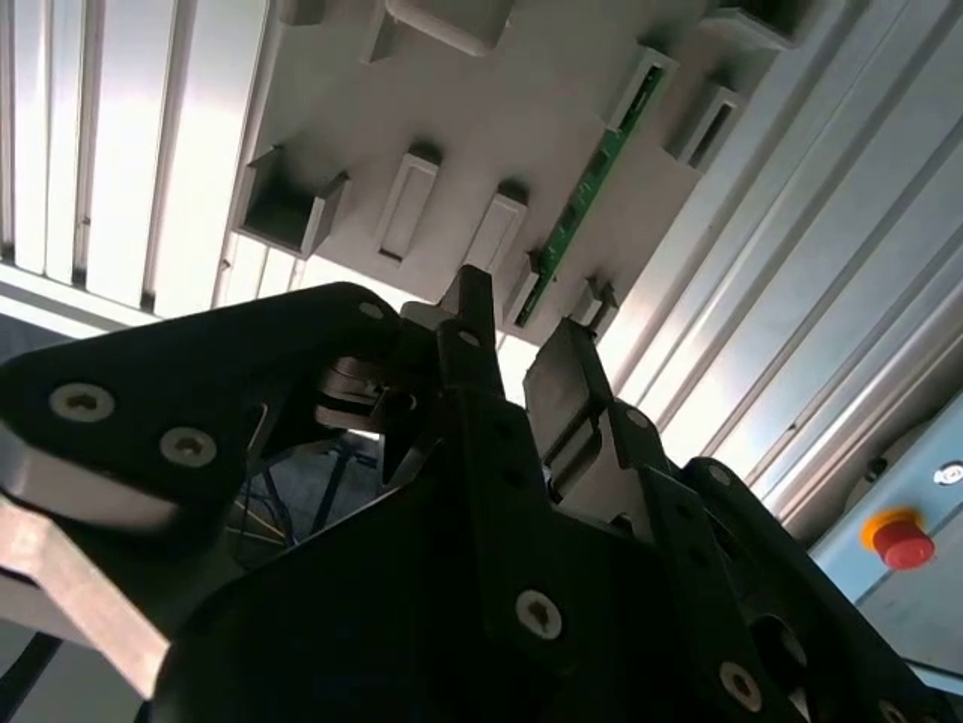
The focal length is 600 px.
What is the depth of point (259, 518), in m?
1.481
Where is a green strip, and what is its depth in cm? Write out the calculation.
Position in the image: (610, 146)
Endpoints: (514, 322), (654, 67)
Apparent span = √((654 − 514)² + (322 − 67)²) = 291 px
Real span ≈ 13.4 cm
Distance from the camera = focal length × real span ÷ apparent span = 600 × 13.4 ÷ 291 = 27.6 cm
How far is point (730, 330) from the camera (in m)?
0.342
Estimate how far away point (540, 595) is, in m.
0.068
